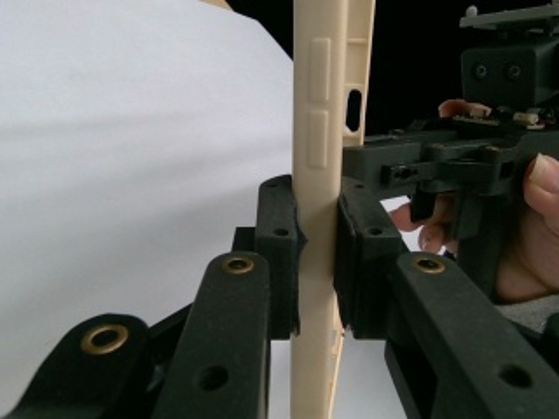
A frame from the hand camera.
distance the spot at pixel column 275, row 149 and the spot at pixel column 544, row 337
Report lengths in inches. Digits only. 13.4
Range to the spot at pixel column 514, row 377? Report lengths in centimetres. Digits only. 5.1
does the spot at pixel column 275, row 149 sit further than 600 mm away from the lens nope
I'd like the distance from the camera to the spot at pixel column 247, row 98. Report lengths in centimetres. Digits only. 41.3
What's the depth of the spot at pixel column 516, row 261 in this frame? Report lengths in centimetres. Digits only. 22.4
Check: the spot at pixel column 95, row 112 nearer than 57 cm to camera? yep
